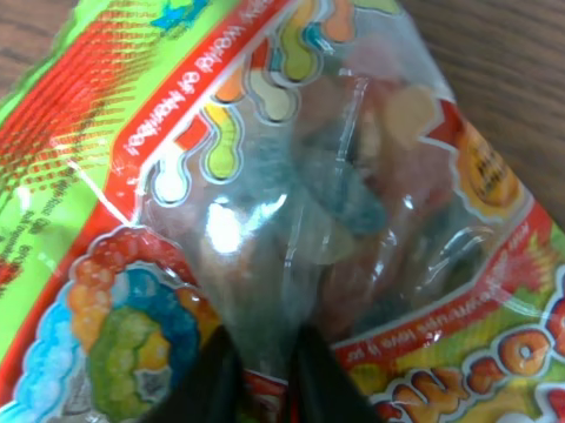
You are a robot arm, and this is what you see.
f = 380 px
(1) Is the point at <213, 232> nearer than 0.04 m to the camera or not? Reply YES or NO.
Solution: NO
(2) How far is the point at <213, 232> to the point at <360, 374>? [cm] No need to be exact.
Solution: Around 5 cm
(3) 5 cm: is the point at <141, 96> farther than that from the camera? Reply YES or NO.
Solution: YES
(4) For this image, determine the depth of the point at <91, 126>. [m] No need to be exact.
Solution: Around 0.09 m
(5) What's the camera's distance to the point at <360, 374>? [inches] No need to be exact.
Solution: Around 4 in
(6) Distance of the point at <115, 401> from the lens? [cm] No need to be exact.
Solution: Around 8 cm
